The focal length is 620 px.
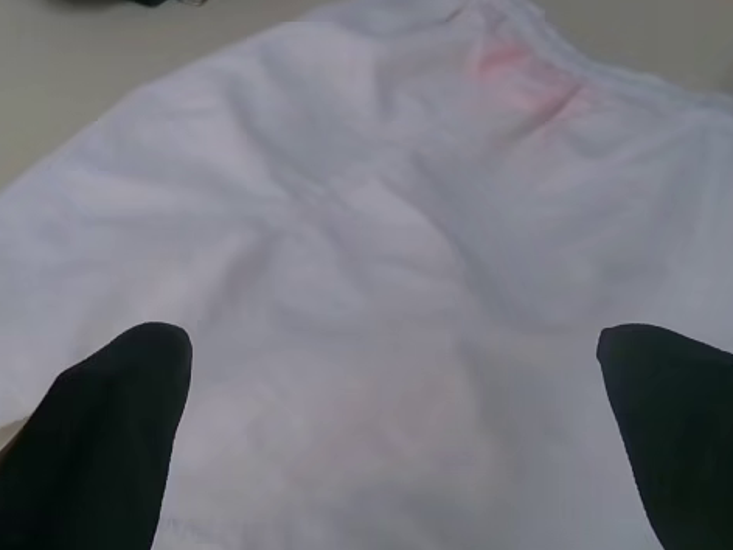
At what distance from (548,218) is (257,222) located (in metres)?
0.14

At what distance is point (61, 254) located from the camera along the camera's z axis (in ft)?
0.89

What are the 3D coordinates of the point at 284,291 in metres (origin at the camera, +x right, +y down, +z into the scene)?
(-0.035, 0.007, 0.264)

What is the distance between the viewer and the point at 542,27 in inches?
15.32

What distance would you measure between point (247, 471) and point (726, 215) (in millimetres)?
251

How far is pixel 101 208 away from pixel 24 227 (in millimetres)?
37

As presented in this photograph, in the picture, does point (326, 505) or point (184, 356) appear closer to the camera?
point (184, 356)

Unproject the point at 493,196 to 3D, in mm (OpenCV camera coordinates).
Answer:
(60, -38, 301)

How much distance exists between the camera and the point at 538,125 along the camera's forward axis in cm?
33.4

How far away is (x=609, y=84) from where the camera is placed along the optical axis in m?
0.36

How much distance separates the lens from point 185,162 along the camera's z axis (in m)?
0.30

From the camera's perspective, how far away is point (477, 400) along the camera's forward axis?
230 mm

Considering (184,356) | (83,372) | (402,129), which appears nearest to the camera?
(83,372)

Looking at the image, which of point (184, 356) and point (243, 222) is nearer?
point (184, 356)

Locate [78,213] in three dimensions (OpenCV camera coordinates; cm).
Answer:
(-13.6, -2.9, 28.5)

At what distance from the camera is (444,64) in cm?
36.4

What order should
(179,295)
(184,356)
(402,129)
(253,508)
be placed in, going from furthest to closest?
(402,129) → (179,295) → (253,508) → (184,356)

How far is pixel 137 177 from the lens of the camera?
29.6cm

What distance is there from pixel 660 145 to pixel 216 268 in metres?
0.24

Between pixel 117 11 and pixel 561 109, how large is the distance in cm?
33.1

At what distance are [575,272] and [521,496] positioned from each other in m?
0.11

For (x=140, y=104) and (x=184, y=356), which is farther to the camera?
(x=140, y=104)

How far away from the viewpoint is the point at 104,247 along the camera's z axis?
0.27 meters
